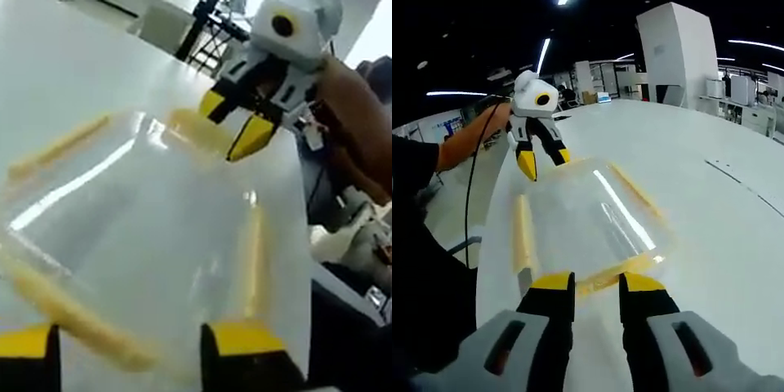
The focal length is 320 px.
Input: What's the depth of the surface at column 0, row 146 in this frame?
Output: 10.2 inches.
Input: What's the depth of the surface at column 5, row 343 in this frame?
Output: 3.1 inches.
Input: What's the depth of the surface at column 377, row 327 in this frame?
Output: 21.6 inches.
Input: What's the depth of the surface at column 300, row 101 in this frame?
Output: 11.2 inches.
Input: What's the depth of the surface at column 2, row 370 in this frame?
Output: 2.6 inches.
